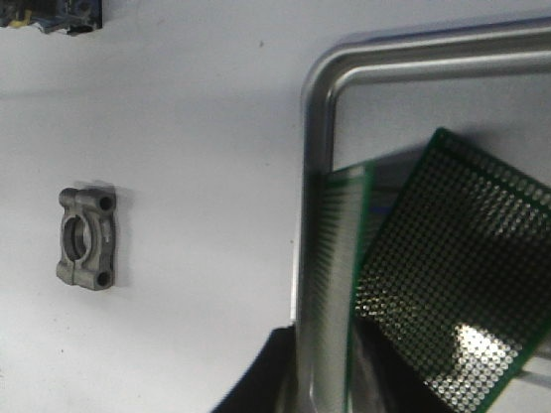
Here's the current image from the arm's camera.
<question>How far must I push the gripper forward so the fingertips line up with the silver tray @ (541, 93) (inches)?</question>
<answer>1.7 inches.</answer>
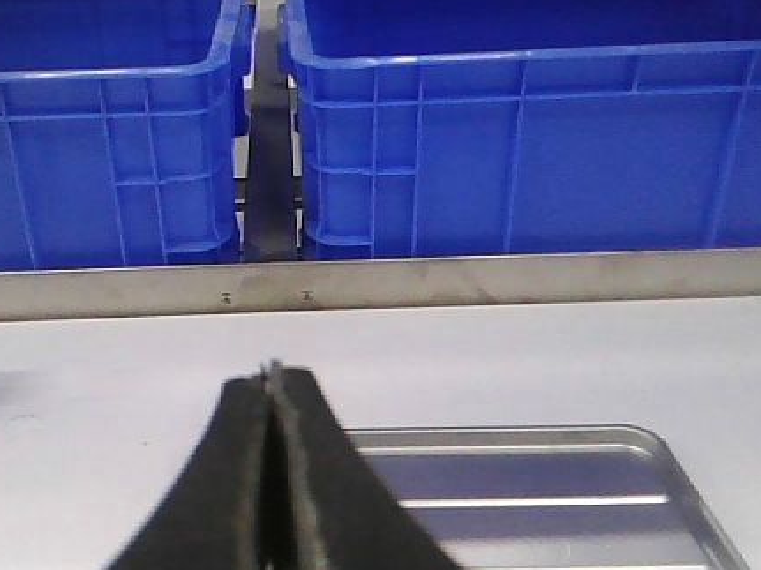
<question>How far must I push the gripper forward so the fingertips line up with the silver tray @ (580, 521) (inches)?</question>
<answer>8.7 inches.</answer>
